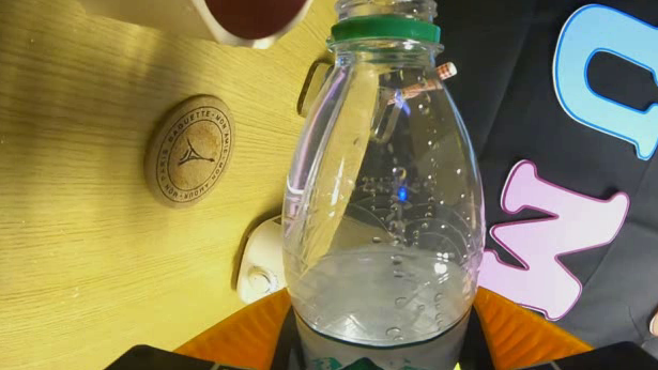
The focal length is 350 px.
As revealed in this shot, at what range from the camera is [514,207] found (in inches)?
22.81

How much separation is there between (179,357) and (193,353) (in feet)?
0.039

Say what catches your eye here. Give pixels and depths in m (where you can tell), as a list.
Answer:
- wooden table (34, 94)
- clear plastic bottle (382, 212)
- round cork coaster (189, 152): 0.243 m

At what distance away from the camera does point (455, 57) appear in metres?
0.575

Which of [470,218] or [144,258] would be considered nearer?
[470,218]

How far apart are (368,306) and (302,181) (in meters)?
0.044

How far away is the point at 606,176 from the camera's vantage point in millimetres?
513

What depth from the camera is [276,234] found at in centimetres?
35.3

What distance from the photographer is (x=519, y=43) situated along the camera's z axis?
0.530 m

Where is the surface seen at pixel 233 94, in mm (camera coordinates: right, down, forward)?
(-80, -81, 270)

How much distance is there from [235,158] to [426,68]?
0.234m

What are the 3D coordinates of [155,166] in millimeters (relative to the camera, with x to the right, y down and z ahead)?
(-117, -10, 216)

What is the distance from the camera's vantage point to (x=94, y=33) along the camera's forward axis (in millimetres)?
145

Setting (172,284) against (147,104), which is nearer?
(147,104)

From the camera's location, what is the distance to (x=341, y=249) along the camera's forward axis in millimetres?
93

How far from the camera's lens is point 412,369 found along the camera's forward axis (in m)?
0.096

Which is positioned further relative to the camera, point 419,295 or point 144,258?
point 144,258

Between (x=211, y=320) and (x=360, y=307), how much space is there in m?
0.305
